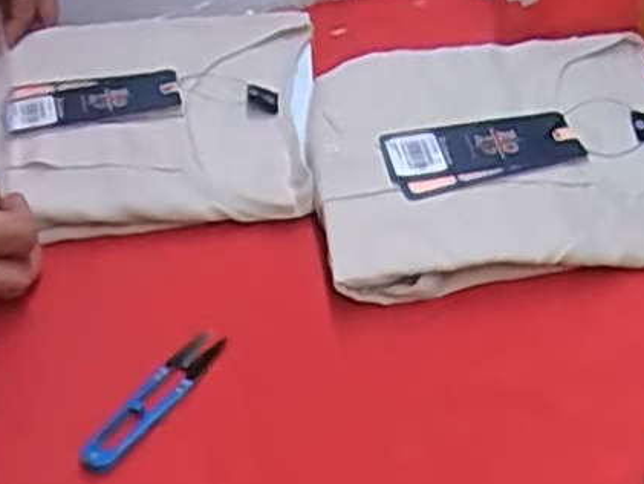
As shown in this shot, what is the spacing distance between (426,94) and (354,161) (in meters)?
0.076

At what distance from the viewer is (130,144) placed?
0.653 m

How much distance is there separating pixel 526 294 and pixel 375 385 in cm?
10.2

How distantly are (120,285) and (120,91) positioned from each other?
16.6 centimetres

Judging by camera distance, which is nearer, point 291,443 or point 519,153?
point 291,443

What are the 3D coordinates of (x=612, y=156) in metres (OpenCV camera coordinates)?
(0.182, -0.053, 0.610)

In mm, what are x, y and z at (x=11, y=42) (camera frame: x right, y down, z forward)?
(-239, -154, 748)

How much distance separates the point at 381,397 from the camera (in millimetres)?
523

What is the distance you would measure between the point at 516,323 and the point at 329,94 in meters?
0.218

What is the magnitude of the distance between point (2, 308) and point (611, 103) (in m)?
0.401

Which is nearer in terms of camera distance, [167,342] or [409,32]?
[167,342]

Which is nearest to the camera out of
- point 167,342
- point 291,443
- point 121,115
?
point 291,443

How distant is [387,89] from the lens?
64.7cm

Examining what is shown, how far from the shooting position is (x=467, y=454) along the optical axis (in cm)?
49.8

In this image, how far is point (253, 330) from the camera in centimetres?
55.3

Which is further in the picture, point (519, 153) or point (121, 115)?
point (121, 115)

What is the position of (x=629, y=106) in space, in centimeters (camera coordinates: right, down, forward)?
(20.1, -8.9, 63.5)

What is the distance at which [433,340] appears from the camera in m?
0.540

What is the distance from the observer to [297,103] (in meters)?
0.678

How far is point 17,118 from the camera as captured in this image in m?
0.657

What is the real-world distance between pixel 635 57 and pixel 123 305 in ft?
1.292

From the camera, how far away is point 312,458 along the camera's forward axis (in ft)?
1.646

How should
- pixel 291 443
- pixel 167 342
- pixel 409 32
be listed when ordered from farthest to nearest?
pixel 409 32 > pixel 167 342 > pixel 291 443
